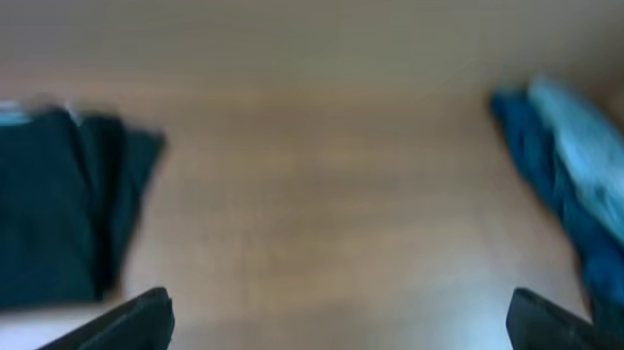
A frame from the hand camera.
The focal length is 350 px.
Where does the dark fabric at [75, 167] sit, left or right, with respect to the gripper?
Answer:
left
